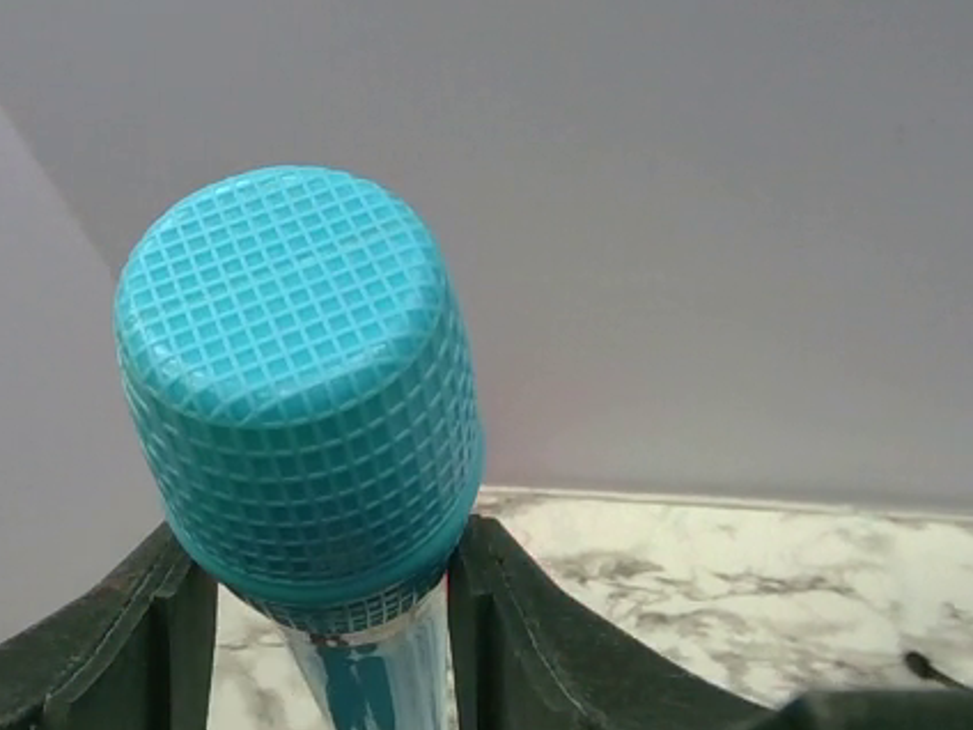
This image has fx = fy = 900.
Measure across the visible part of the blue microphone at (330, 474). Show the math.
Physical span ≈ 4.0 cm
Edges: (170, 526), (480, 427)
Apparent span = sqrt((480 - 170)^2 + (526 - 427)^2) = 325 px
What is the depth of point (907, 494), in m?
0.718
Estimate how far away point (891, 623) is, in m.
0.657
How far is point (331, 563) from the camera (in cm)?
10.5
